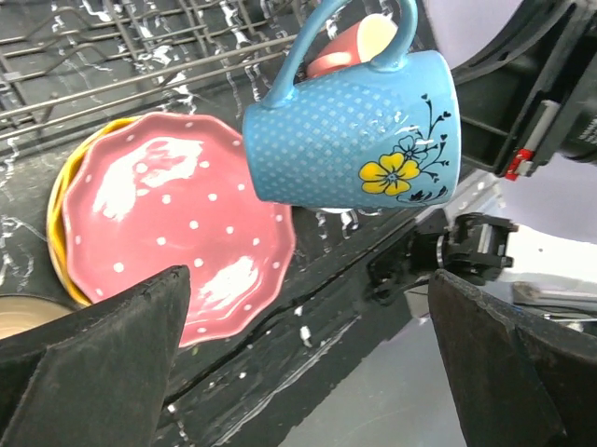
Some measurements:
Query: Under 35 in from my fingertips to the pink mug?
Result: yes
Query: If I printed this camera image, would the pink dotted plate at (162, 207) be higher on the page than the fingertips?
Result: yes
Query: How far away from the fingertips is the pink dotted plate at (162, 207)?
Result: 9.0 in
